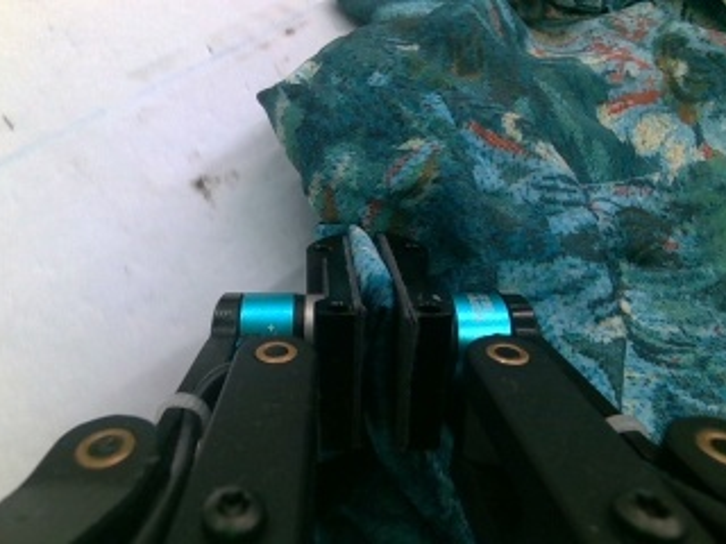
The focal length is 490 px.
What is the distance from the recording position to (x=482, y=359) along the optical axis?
2.89 inches

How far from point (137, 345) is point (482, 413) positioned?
0.240 ft

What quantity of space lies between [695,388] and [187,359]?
0.106 meters

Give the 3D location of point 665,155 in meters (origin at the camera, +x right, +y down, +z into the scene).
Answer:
(0.090, -0.035, 0.155)

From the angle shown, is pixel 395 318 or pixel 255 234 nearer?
pixel 395 318

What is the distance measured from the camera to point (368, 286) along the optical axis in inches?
3.52

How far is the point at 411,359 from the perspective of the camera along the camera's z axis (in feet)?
0.264

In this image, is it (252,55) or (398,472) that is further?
(252,55)

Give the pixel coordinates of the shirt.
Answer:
(575, 171)

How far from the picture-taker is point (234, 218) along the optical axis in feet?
0.406

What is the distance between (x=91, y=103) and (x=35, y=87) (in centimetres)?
1.8

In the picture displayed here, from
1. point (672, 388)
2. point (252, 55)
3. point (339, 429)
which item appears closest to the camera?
point (339, 429)

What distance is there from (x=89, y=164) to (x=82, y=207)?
14mm

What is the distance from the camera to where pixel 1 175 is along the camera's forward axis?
11.7 centimetres

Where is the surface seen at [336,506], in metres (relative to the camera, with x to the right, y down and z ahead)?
(-0.005, 0.040, 0.084)

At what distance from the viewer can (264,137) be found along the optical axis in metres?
0.140

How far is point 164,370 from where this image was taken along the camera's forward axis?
0.101m

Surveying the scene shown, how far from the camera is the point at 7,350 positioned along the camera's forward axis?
96 millimetres
